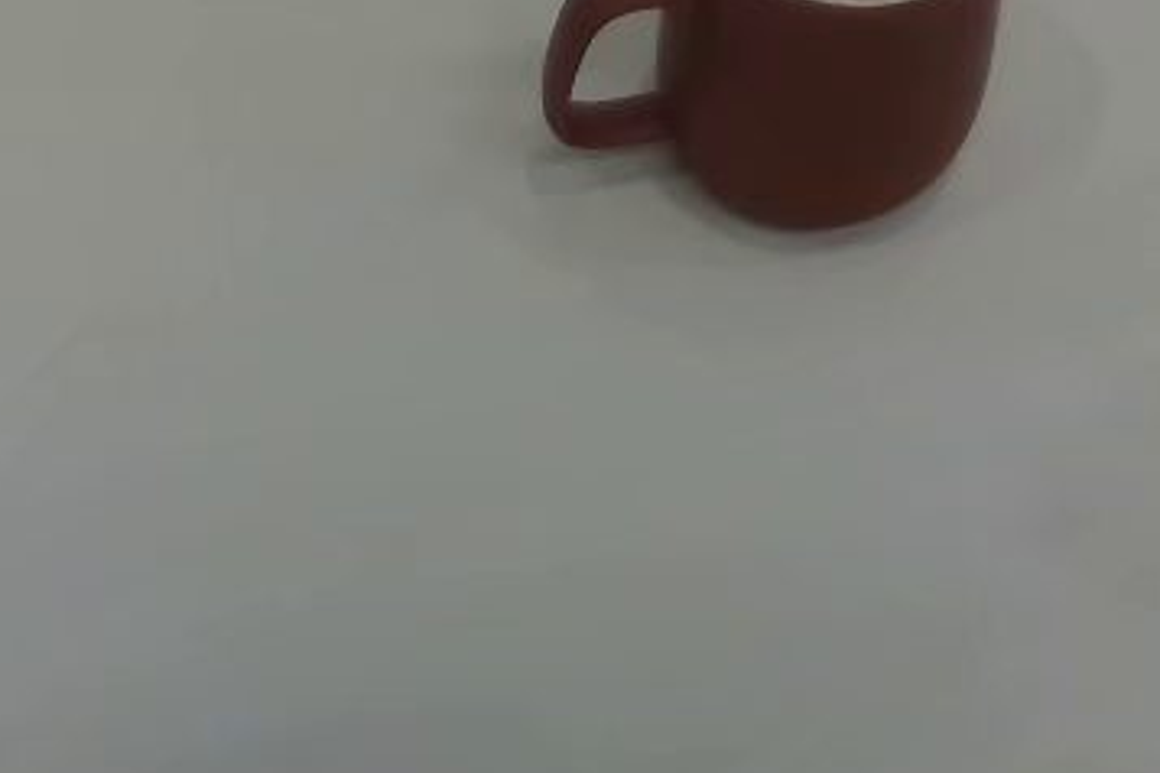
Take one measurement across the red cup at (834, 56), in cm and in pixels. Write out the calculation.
Real size ≈ 11.9 cm
Edge pixels: (547, 56), (989, 56)
Size in the image = 989 - 547 = 442 px
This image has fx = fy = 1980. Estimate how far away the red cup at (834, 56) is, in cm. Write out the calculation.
Depth = focal length × real size / size in the image = 1980 × 11.9 / 442 = 53.3 cm
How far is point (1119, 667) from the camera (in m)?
0.516
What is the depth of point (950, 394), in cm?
55.3
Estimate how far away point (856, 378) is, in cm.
55.6
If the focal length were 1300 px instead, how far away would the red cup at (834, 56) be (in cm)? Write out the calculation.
Depth = focal length × real size / size in the image = 1300 × 11.9 / 442 = 35.0 cm
